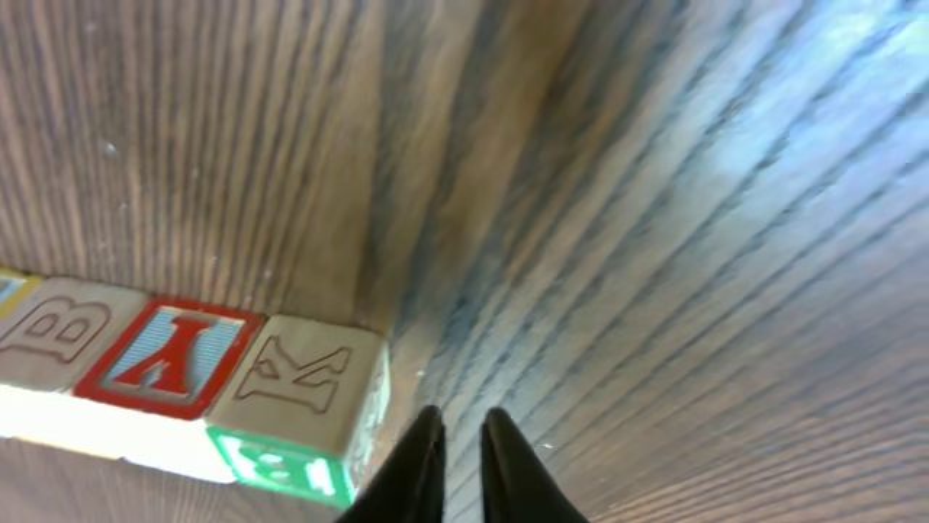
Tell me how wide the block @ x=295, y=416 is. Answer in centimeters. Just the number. 3.5
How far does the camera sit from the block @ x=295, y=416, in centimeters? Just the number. 10.2
